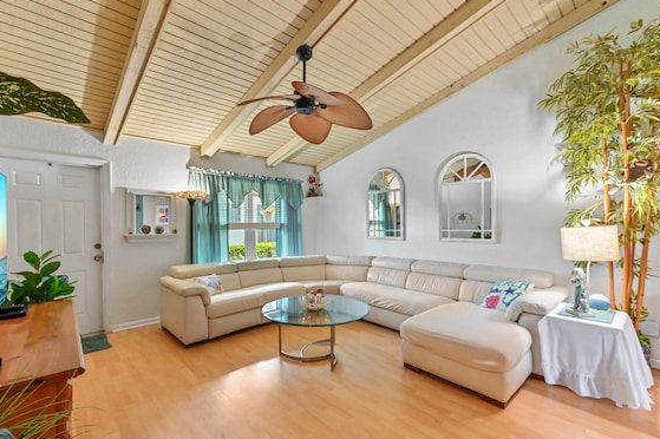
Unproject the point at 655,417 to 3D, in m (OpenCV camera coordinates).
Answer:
(2.12, 1.29, 1.98)

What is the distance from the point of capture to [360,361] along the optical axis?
2811 mm

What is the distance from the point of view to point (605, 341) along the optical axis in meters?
2.07

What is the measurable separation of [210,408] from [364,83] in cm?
346

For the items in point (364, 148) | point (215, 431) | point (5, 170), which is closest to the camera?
point (215, 431)

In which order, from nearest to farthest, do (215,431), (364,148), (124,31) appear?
(215,431) → (124,31) → (364,148)

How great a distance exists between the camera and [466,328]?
7.89 ft

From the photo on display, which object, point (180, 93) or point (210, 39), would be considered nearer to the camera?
point (210, 39)

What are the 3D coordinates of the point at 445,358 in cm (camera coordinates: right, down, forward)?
(91, 109, 237)

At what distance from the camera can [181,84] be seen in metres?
3.08

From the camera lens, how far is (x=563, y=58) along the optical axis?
304 centimetres

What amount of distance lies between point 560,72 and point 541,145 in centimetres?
70

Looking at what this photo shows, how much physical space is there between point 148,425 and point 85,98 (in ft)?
9.90

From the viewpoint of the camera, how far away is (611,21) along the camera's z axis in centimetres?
281

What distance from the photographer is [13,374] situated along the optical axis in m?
1.02

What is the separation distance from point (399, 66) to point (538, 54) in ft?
4.70

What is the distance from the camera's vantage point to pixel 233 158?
15.5ft

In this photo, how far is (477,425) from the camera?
75.6 inches

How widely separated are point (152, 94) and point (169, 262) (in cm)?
210

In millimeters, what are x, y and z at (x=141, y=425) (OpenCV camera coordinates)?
(-1226, 1338, 1936)

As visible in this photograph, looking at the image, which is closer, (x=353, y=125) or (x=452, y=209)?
(x=353, y=125)

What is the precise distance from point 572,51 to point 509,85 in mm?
595

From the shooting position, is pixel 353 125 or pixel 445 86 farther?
pixel 445 86
